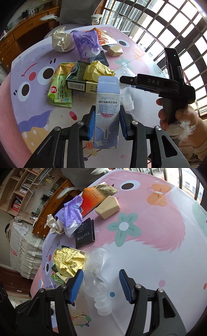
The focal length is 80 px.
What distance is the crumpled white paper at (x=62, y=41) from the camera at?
21.6 cm

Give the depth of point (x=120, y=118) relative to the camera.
9.6 cm

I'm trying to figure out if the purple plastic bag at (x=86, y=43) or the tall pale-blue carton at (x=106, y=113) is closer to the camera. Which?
the tall pale-blue carton

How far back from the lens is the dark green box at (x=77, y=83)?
17.5 cm

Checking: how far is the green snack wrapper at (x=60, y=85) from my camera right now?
18.9 cm

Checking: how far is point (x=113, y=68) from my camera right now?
29.0 cm

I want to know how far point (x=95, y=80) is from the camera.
17.9 cm

